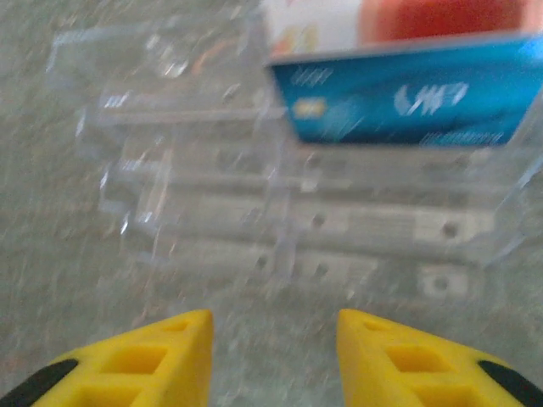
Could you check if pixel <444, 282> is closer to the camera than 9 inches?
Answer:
Yep.
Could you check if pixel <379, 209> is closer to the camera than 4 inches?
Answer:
Nope.
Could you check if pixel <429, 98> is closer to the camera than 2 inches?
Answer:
Nope.
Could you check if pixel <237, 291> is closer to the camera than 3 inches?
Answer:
Nope.
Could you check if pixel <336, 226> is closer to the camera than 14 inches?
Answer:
Yep.
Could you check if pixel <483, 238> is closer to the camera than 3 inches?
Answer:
Nope.
